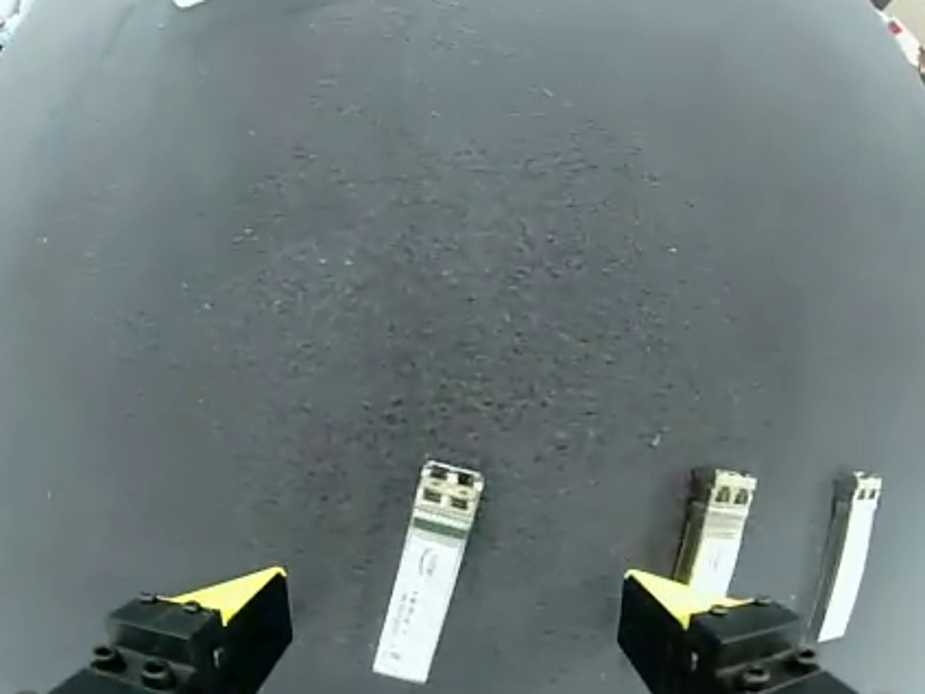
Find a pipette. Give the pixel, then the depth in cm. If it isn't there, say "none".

none

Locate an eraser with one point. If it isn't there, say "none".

none

